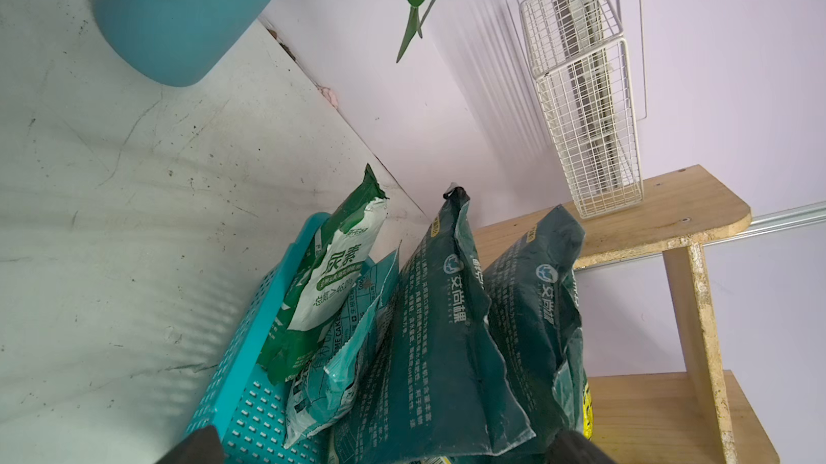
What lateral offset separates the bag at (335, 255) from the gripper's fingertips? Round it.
Left by 4 centimetres.
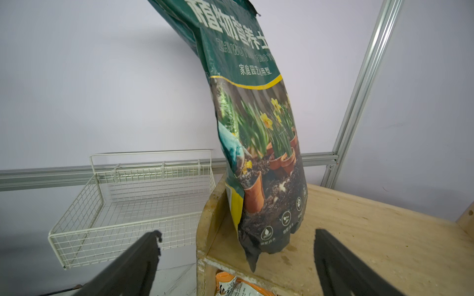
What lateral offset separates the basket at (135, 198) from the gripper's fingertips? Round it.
Left by 27 centimetres.
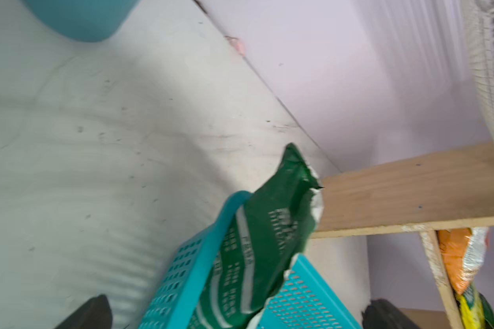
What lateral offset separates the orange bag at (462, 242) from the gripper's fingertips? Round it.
Right by 31 centimetres.
